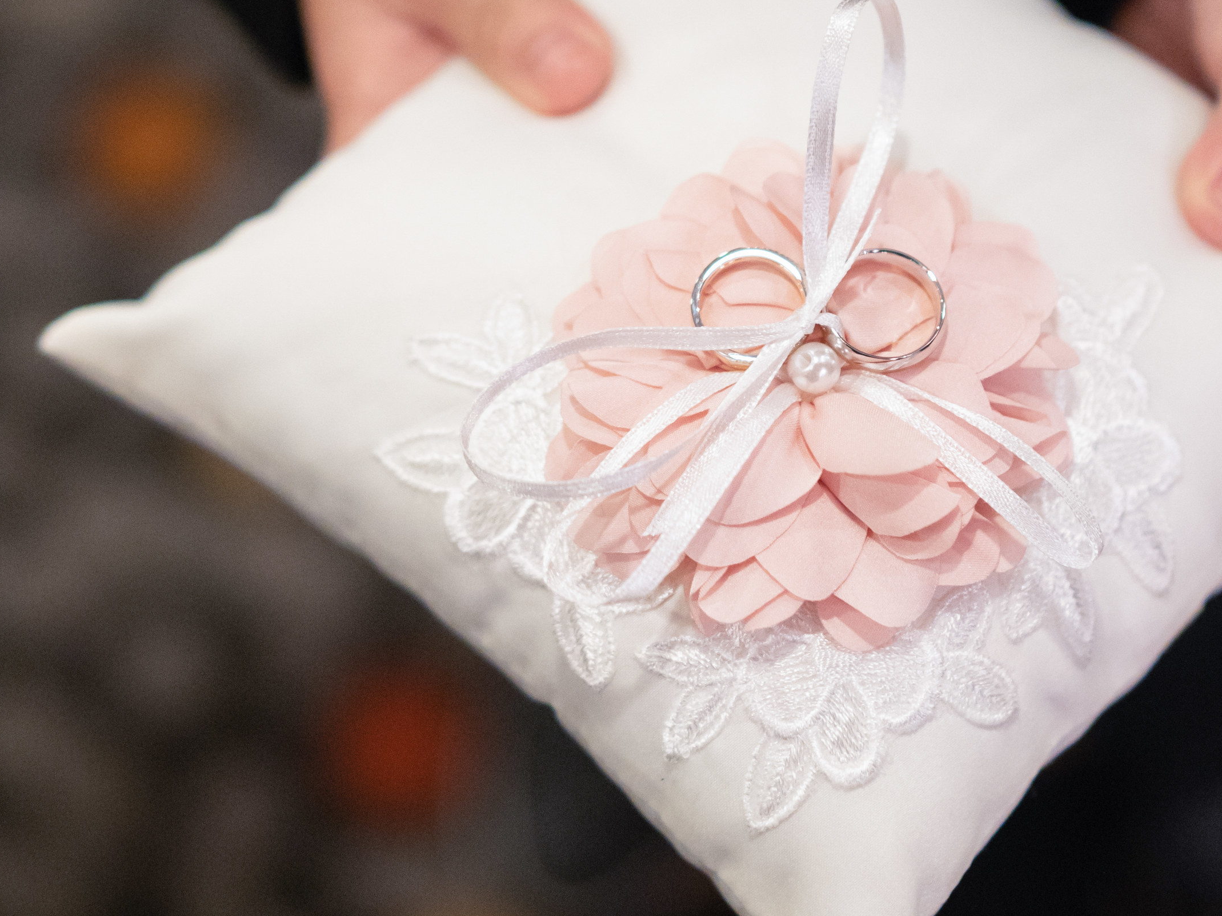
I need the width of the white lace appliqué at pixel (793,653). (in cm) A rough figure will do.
It's about 11 cm across.
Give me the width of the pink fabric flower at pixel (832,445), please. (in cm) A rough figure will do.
Something like 8 cm.
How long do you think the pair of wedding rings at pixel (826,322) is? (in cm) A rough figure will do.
Around 4 cm, longest side.
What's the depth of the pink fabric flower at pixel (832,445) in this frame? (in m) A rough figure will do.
0.33 m.
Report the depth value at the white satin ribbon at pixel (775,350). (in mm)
Maybe 330 mm.
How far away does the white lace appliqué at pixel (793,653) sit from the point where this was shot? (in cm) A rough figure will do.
The depth is 33 cm.
